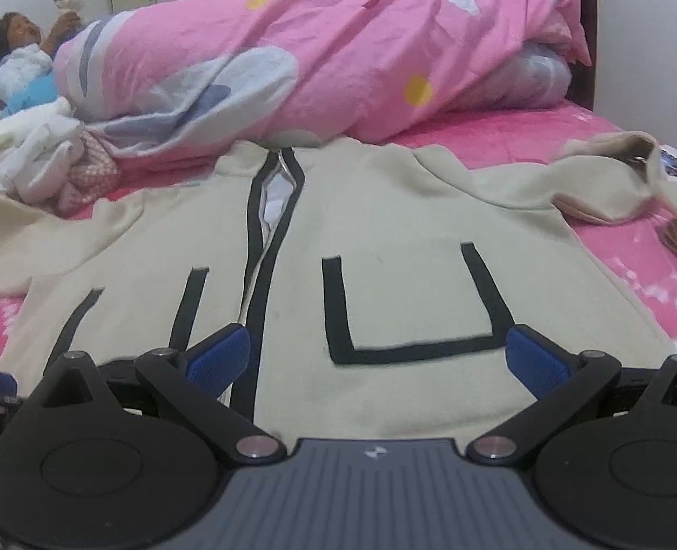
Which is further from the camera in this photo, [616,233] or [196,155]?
[196,155]

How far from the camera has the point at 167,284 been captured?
31.8 cm

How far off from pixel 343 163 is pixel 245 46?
22.9 cm

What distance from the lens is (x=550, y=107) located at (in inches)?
27.61

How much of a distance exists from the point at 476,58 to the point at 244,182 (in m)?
0.447

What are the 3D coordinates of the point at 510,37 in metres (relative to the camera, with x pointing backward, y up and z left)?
(-0.594, 0.428, -0.307)

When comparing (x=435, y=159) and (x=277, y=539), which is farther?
(x=435, y=159)

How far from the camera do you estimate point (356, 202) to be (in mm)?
400

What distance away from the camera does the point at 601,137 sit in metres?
0.394

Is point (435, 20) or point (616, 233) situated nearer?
point (616, 233)

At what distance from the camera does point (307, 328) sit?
25.5 centimetres

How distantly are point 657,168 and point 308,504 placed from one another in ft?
1.444

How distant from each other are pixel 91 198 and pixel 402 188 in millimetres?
488

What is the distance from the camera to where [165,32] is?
0.484 m

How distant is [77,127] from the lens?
0.496 meters

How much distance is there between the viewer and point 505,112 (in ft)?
2.222

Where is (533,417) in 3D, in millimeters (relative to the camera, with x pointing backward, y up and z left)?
(-66, -27, -35)

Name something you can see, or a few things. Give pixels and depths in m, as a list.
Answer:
- pink duvet [347,58]: 0.512 m
- beige zip jacket [423,247]: 0.318 m
